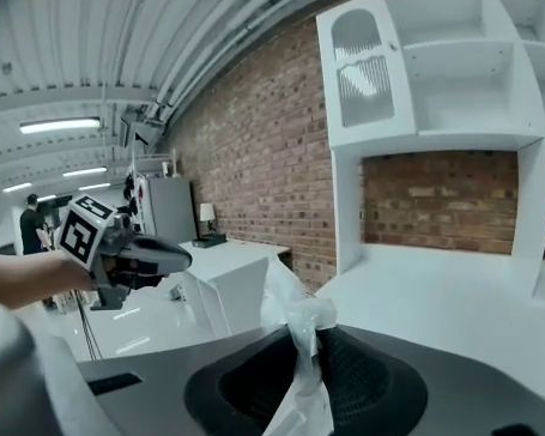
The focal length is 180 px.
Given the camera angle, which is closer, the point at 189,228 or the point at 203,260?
the point at 203,260

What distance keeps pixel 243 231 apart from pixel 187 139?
1638 millimetres

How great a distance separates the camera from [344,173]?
27.09 inches

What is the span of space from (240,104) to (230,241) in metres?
1.214

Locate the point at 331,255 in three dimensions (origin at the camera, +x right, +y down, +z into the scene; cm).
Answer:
(35.4, 23.0, 104.4)

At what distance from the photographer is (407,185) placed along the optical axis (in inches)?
26.93

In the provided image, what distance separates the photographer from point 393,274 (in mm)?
578

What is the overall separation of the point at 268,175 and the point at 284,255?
602mm

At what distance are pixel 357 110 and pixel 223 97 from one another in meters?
1.585

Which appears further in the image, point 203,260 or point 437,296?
point 203,260

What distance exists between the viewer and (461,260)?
1.501 ft

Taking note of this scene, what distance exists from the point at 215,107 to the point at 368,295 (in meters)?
2.110

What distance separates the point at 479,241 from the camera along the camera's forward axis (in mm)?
459

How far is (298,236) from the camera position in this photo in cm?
120.8

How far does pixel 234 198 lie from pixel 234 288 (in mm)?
930

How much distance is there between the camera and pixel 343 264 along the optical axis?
69.4 cm

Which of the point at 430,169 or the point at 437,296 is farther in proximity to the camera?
the point at 430,169

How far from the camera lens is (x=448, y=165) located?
539mm

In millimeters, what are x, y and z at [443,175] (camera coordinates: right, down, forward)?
(719, -208, 560)

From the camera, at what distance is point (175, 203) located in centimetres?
216.9

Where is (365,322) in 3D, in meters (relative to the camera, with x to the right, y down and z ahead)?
(0.233, 0.272, 0.378)

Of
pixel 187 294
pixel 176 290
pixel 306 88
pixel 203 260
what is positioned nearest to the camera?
pixel 306 88

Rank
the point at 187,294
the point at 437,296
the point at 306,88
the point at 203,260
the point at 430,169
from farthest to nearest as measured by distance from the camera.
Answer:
the point at 187,294
the point at 203,260
the point at 306,88
the point at 430,169
the point at 437,296
